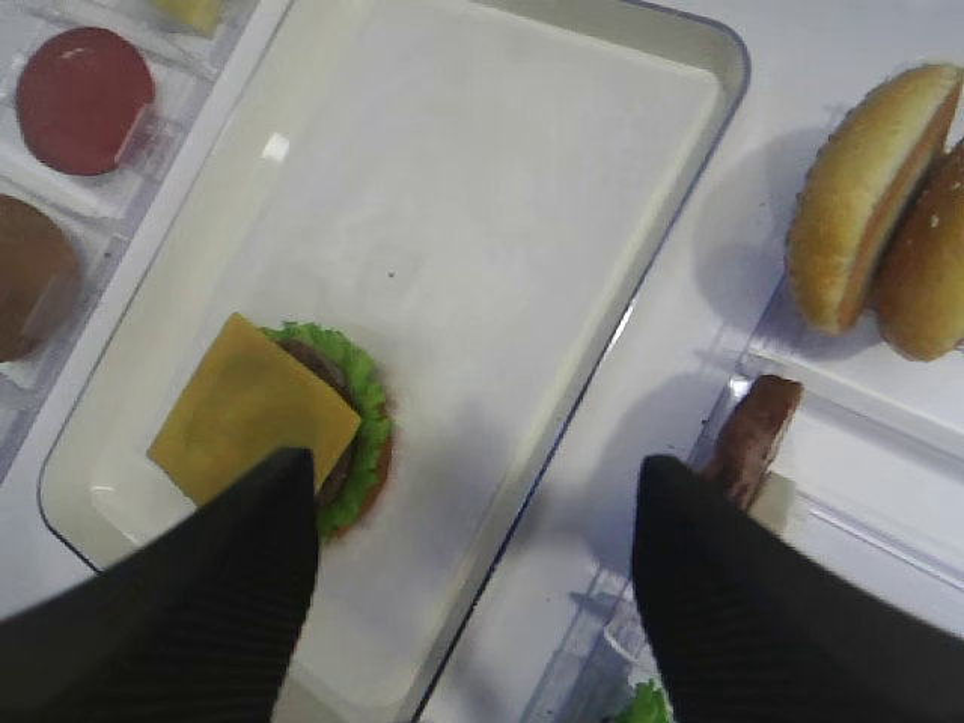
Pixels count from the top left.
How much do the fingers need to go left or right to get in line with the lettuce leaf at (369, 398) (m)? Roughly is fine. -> 0.05 left
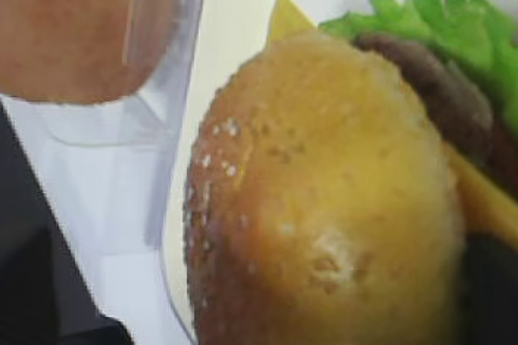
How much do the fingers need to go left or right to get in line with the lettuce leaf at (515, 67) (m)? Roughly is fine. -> 0.05 right
